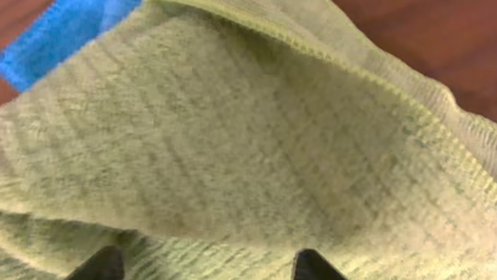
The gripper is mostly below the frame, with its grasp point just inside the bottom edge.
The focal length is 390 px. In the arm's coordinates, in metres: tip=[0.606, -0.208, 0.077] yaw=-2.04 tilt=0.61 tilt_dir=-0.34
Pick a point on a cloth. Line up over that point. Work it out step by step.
Cloth: at (207, 23)
Going straight down, the gripper lands at: (217, 257)
Error right in the image ≈ -0.003 m
Error up in the image ≈ 0.083 m
Image right, in the arm's axes = (cos(yaw), sin(yaw)) = (cos(-2.04), sin(-2.04)) = (-0.452, -0.892)
Image up, in the arm's axes = (-sin(yaw), cos(yaw)) = (0.892, -0.452)
Move = error right × image right + error up × image up = -0.003 × (-0.452, -0.892) + 0.083 × (0.892, -0.452) = (0.075, -0.035) m
Goal = tip + move = (0.606, -0.208) + (0.075, -0.035) = (0.681, -0.243) m
Length of the move = √(0.075² + (-0.035)²) = 0.083 m
Lined up before moving (within 0.02 m)? 0.083 ≥ 0.02, so no
